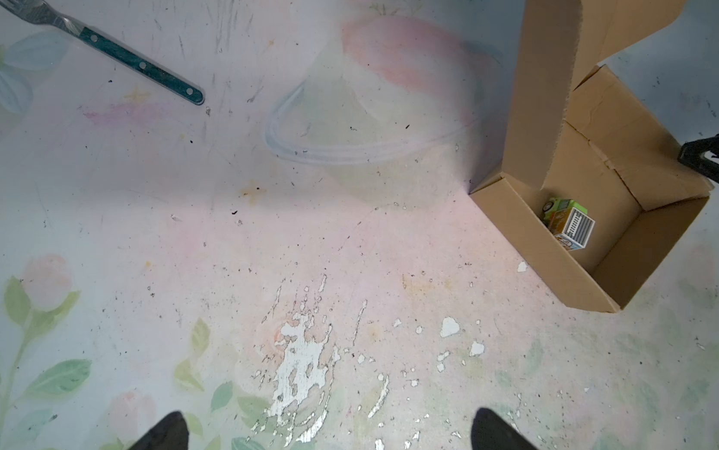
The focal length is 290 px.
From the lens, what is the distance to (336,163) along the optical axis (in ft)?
0.991

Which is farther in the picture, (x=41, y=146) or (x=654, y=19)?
(x=654, y=19)

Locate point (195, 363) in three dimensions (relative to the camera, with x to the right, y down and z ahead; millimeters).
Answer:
(-152, 119, 242)

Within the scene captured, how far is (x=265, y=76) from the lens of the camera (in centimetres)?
30.0

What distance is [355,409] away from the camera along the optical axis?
26.8 cm

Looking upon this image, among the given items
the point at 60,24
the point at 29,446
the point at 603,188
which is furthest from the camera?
the point at 603,188

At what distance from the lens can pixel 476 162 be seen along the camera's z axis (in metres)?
0.337

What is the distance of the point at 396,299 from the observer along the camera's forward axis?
0.963 feet

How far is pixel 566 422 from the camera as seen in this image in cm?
31.4

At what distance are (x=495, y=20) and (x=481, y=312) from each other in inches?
12.02

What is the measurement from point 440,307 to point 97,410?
0.331 m

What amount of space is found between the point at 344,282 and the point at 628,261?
29.1 cm

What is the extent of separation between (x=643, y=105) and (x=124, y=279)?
512mm

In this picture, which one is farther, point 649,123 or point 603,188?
point 603,188

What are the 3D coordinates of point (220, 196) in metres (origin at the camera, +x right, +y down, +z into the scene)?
(-0.136, -0.025, 0.271)

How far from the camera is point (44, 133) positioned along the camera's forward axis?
0.245m

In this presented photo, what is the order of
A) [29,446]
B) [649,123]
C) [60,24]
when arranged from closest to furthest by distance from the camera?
[29,446] < [60,24] < [649,123]

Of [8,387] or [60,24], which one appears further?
[60,24]

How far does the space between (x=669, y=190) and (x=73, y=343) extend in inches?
23.48

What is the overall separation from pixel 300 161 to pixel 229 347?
0.180 m

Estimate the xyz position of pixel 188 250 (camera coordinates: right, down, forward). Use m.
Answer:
(-0.162, 0.023, 0.257)

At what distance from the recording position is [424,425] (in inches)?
11.01

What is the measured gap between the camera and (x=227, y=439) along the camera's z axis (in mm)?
238
